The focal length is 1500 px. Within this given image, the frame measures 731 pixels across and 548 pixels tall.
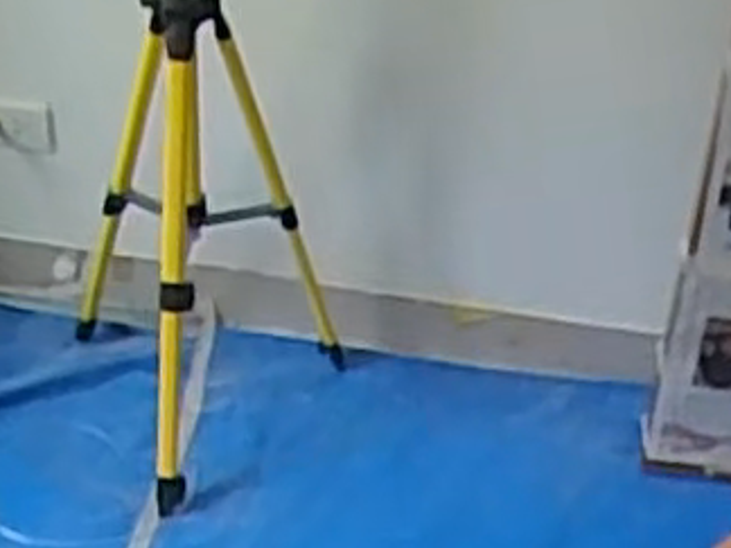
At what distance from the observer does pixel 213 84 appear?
5.919 ft

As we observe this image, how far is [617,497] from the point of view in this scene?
1976mm

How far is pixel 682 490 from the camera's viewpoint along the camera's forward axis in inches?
78.03

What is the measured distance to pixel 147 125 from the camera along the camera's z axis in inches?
74.30

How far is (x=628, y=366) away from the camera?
7.016 ft

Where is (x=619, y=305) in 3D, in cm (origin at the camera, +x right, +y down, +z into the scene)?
(41.3, 5.4, 248.9)

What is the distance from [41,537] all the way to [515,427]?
667 millimetres

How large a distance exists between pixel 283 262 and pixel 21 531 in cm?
54.4

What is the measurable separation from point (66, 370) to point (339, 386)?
39.3 centimetres

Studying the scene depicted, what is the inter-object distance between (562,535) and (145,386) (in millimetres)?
624

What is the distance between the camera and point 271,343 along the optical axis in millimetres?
2184

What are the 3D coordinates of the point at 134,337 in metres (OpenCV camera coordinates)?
(-0.348, 0.096, 2.228)

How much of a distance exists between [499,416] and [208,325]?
442 millimetres

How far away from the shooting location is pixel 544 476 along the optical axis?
2001 mm

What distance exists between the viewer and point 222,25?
177.1 centimetres

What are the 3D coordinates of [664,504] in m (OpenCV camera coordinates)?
(0.387, 0.301, 1.965)

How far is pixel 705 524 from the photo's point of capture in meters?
1.949

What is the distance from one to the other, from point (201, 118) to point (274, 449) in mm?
484
